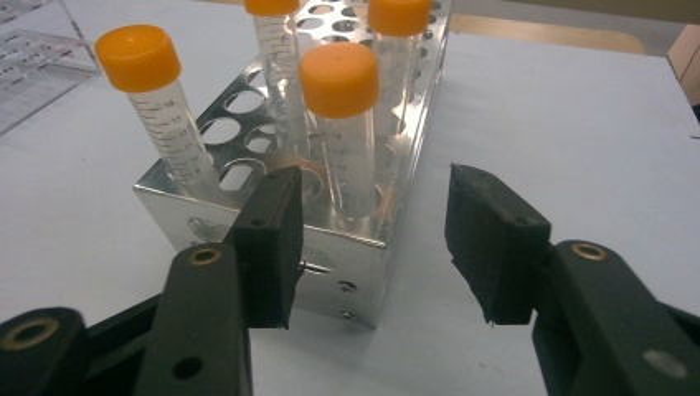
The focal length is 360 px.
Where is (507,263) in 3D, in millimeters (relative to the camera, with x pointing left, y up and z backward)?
(-34, -14, -76)

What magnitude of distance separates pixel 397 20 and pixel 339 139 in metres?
0.05

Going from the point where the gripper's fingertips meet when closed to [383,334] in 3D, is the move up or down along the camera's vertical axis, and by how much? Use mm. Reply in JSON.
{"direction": "down", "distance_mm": 60}

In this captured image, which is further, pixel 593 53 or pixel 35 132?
pixel 593 53

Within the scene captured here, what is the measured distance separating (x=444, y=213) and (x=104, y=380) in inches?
7.62

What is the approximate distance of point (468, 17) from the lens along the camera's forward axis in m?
0.45

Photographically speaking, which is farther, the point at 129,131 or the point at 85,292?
the point at 129,131

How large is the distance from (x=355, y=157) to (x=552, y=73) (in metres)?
0.30

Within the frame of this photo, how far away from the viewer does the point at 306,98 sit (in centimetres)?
9.8

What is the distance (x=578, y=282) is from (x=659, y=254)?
195 mm

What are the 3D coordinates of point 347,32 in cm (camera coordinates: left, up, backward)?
(0.1, 10.4, -22.5)

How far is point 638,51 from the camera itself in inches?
15.62

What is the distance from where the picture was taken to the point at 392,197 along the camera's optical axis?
134mm

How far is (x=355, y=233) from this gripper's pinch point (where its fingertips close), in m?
0.01

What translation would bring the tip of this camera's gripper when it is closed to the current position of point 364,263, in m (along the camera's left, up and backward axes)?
(0.004, -0.017, -0.019)

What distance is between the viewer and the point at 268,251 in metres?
0.07

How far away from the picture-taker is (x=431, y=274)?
0.20 metres

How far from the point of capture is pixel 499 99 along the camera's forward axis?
0.30m

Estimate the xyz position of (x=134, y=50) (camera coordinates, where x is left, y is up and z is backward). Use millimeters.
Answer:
(61, 42, -101)

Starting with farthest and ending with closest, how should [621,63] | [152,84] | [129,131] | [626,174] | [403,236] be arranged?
1. [621,63]
2. [129,131]
3. [626,174]
4. [403,236]
5. [152,84]

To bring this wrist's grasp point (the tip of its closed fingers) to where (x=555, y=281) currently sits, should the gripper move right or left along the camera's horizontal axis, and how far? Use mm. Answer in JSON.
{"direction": "right", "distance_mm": 32}

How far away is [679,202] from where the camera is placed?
226 millimetres

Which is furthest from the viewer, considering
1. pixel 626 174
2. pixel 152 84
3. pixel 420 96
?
pixel 626 174

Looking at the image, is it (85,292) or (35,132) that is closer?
(85,292)

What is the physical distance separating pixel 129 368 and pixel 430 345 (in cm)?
14.0

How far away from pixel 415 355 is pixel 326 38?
0.19 meters

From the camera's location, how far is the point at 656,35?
1.77 meters
